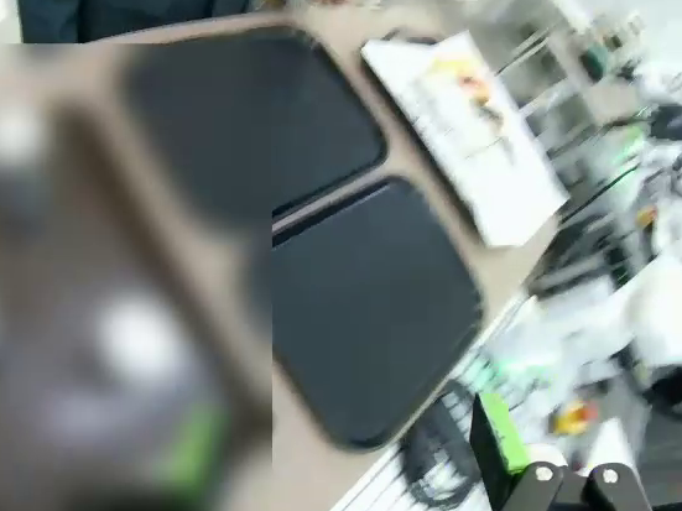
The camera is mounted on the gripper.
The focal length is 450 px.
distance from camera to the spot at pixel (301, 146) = 21.0 inches
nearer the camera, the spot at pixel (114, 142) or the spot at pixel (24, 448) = The spot at pixel (24, 448)
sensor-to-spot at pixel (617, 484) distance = 3.1 inches
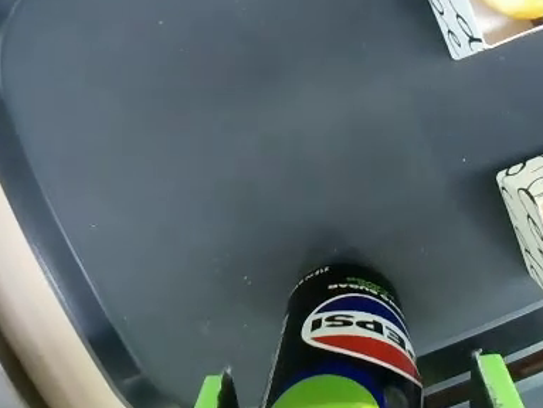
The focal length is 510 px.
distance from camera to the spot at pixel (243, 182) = 8.7 inches
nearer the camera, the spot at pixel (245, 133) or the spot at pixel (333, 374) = The spot at pixel (333, 374)
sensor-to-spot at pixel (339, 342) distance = 5.7 inches
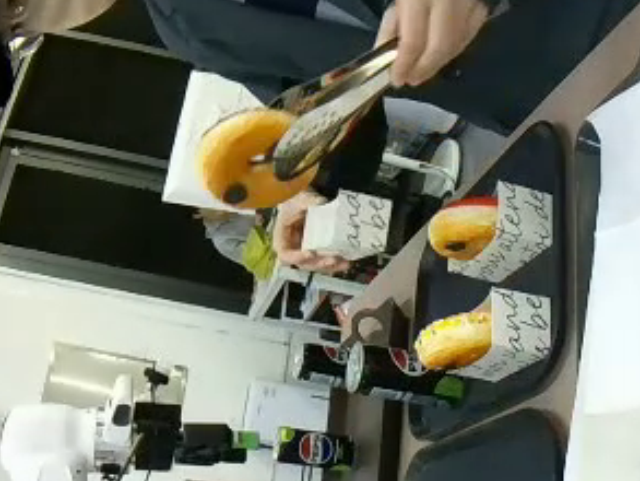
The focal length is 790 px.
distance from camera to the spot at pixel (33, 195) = 160.3 inches
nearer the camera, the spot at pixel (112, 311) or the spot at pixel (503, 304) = The spot at pixel (503, 304)
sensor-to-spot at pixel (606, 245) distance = 21.5 inches
